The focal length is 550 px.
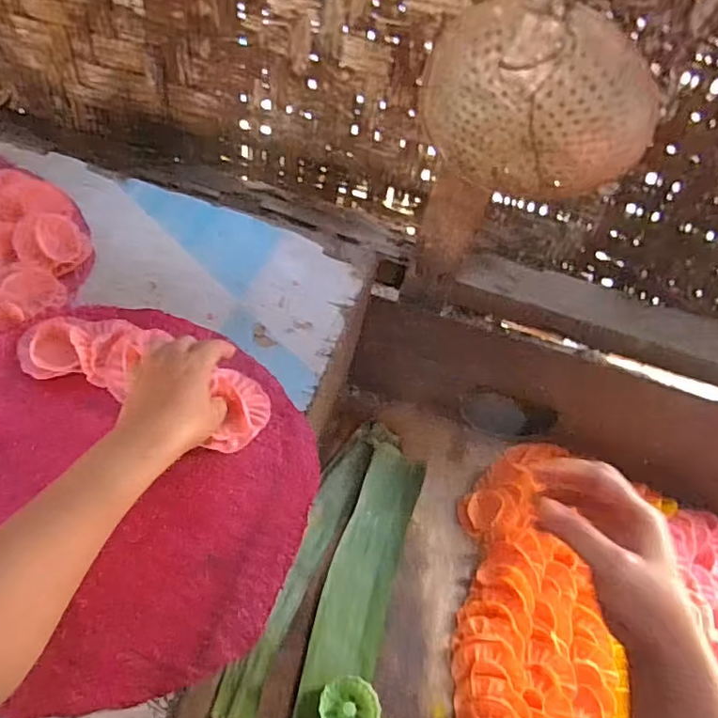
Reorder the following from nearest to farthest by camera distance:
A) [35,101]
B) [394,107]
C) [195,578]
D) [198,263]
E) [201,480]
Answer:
1. [195,578]
2. [201,480]
3. [198,263]
4. [394,107]
5. [35,101]

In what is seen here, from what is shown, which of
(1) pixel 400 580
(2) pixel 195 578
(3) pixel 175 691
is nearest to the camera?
(3) pixel 175 691

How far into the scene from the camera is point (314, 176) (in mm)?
821

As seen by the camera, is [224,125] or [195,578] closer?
[195,578]

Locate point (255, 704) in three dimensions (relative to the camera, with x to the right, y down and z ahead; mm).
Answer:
(-110, 362, 528)

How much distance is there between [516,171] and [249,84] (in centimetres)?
40.1

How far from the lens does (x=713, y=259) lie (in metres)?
0.764

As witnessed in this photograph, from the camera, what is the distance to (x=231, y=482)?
0.432 meters

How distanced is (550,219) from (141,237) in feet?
1.690

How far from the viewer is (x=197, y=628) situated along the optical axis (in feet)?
1.182

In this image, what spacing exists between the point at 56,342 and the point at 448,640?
523 mm

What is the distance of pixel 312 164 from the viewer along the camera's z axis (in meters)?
0.811

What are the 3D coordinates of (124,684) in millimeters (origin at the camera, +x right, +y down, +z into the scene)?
(-158, 219, 327)

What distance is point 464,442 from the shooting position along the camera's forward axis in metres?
0.790

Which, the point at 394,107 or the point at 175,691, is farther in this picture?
the point at 394,107

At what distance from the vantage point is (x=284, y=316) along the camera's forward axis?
0.557m

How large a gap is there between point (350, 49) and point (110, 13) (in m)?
0.309

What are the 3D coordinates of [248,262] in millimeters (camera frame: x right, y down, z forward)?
(-121, -98, 589)

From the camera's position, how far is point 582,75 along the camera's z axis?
1.475ft

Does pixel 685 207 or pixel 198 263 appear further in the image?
pixel 685 207

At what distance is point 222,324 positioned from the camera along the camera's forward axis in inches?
21.03

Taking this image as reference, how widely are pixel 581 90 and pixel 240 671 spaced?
0.598 metres

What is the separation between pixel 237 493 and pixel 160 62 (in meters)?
0.609
